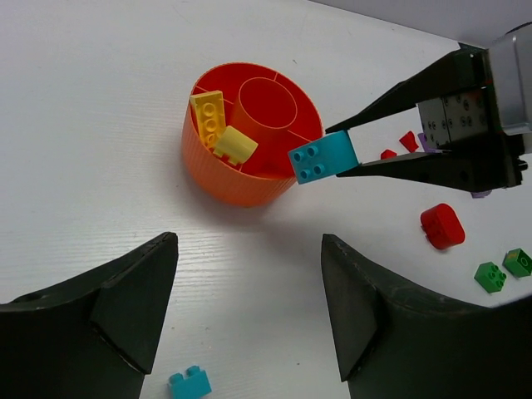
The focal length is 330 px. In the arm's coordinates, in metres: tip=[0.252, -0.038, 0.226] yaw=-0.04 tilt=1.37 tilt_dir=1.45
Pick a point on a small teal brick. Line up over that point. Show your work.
Small teal brick: at (329, 155)
Where the gripper would land: (180, 309)
Offset right in the image ≈ 0.085 m
Offset up in the image ≈ 0.101 m
Image right, in the arm's axes = (cos(yaw), sin(yaw)) = (cos(-0.04), sin(-0.04)) = (0.999, -0.040)
Image up, in the arm's axes = (-sin(yaw), cos(yaw)) = (0.040, 0.999)
Move = offset right × image right + offset up × image up = 0.085 × (0.999, -0.040) + 0.101 × (0.040, 0.999) = (0.089, 0.097) m
New position = tip + move = (0.252, -0.038) + (0.089, 0.097) = (0.341, 0.059) m
Distance to move = √(0.089² + 0.097²) = 0.132 m
Lined up already (within 0.02 m)? 0.132 ≥ 0.02, so no
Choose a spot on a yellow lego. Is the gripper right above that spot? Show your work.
Yellow lego: at (233, 145)
Where the gripper would land: (180, 309)
Offset right in the image ≈ 0.016 m
Offset up in the image ≈ 0.125 m
Image right, in the arm's axes = (cos(yaw), sin(yaw)) = (cos(-0.04), sin(-0.04)) = (0.999, -0.040)
Image up, in the arm's axes = (-sin(yaw), cos(yaw)) = (0.040, 0.999)
Move = offset right × image right + offset up × image up = 0.016 × (0.999, -0.040) + 0.125 × (0.040, 0.999) = (0.021, 0.124) m
New position = tip + move = (0.252, -0.038) + (0.021, 0.124) = (0.273, 0.086) m
Distance to move = √(0.021² + 0.124²) = 0.126 m
Lined up (within 0.02 m)? 0.126 ≥ 0.02, so no
